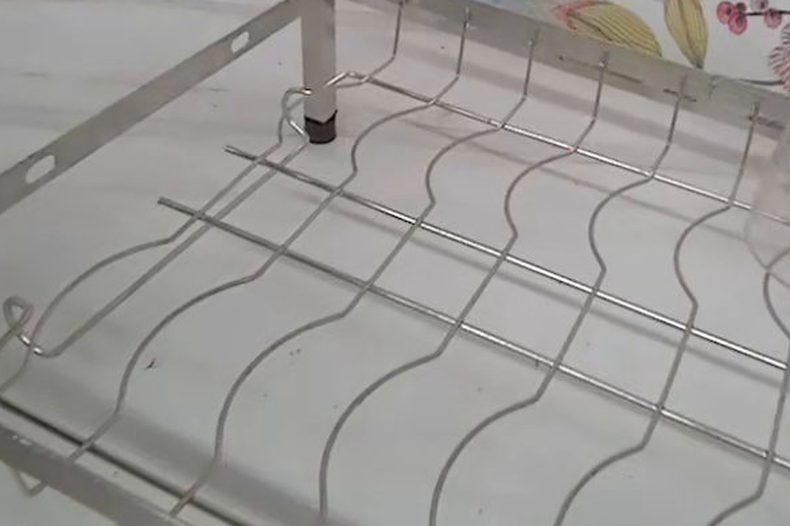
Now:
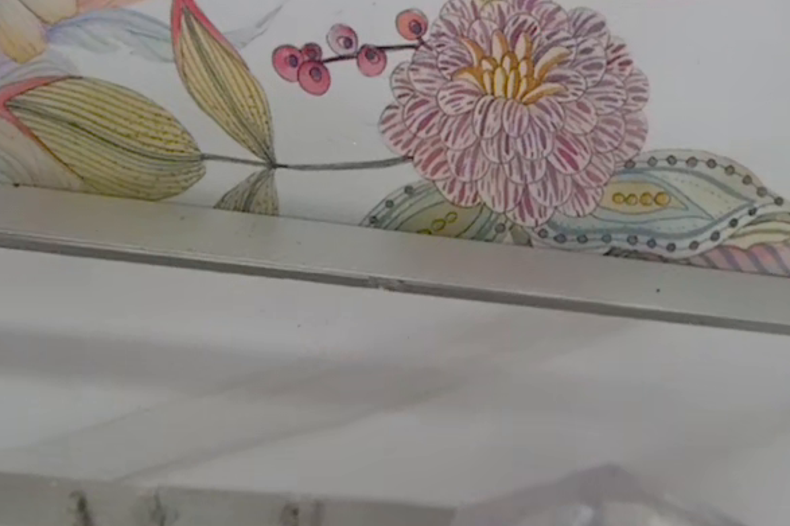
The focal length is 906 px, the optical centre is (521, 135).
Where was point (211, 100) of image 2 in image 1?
[677, 27]
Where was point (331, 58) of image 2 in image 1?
[750, 13]
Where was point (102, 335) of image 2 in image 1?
[617, 116]
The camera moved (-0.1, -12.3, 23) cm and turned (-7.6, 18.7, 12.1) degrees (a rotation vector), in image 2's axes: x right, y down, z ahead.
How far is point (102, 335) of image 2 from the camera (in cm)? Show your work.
In image 1: (617, 116)
Lens distortion: small, but non-square pixels can throw off triangulation
Depth by eye ≈ 25.7 cm
